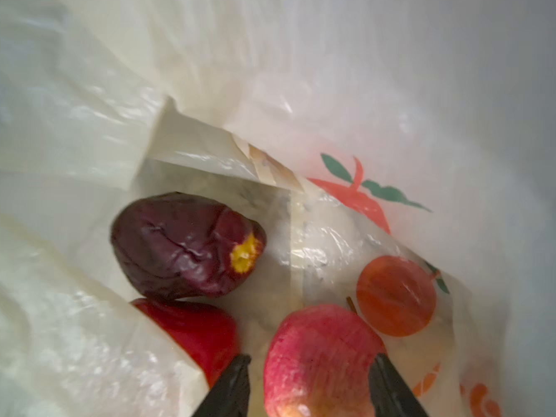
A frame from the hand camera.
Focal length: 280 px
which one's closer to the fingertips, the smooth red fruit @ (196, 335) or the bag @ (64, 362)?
smooth red fruit

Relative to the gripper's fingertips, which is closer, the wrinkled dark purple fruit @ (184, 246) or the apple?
apple

